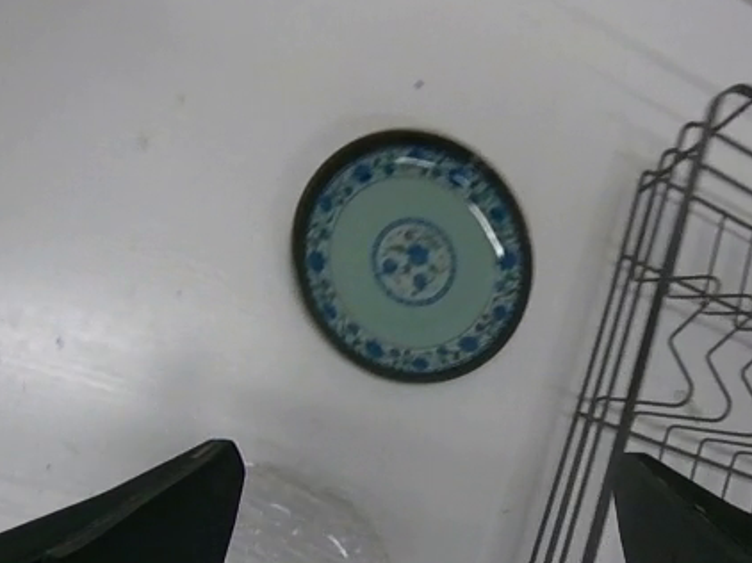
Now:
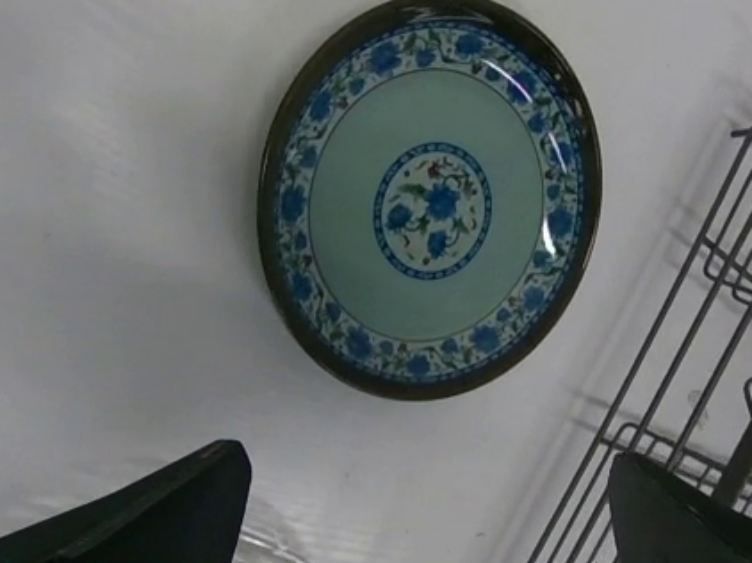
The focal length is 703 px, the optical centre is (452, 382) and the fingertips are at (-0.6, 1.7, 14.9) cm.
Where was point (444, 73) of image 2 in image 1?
[403, 177]
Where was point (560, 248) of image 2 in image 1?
[512, 276]
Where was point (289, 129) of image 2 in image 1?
[307, 216]
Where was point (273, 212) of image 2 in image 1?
[304, 265]
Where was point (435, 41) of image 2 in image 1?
[393, 158]
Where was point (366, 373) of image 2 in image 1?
[381, 366]
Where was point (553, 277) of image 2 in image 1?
[511, 296]
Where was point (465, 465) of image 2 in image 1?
[478, 448]
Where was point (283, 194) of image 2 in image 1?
[309, 255]
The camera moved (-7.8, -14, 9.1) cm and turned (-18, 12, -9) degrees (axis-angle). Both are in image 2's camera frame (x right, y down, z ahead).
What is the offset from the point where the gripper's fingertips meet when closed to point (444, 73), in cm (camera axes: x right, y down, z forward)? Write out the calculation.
In image 1: (403, 177)
Lens distortion: small
Corrected for the turn = (403, 177) rotated by (18, -12, 9) degrees = (289, -130)
Parallax in y = -130 - 73 = -203 px
Pixels from centre = -130 - 382 = -512 px
Depth = (focal length · move down - pixels from centre · move ahead) / parallax = (703 · (-14) - (-512) · 9.1) / (-203) = (-9842 - (-4659.2)) / (-203) = -5182.8 / (-203) = 25.5 cm
Right of the camera = (x - centre x) · depth / focal length = (444 - 452) · 25.5 / 703 = -0.3 cm
Down from the camera = (y - centre y) · depth / focal length = (73 - 382) · 25.5 / 703 = -11.2 cm
From the fingertips = (right, down, depth) - fingertips = (-0.3, -11.2, 25.5) - (-0.6, 1.7, 14.9) = (0.3, -12.9, 10.6) cm
Between the fingers? no
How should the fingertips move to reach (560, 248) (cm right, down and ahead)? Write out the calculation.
In image 1: (512, 276)
Lens distortion: small
Corrected for the turn = (512, 276) rotated by (18, -12, 9) degrees = (398, 30)
Parallax in y = 30 - 248 = -218 px
Pixels from centre = 30 - 382 = -352 px
Depth = (focal length · move down - pixels from centre · move ahead) / parallax = (703 · (-14) - (-352) · 9.1) / (-218) = (-9842 - (-3203.2)) / (-218) = -6638.8 / (-218) = 30.5 cm
Right of the camera = (x - centre x) · depth / focal length = (560 - 452) · 30.5 / 703 = 4.7 cm
Down from the camera = (y - centre y) · depth / focal length = (248 - 382) · 30.5 / 703 = -5.8 cm
From the fingertips = (right, down, depth) - fingertips = (4.7, -5.8, 30.5) - (-0.6, 1.7, 14.9) = (5.3, -7.5, 15.6) cm
Between the fingers? no
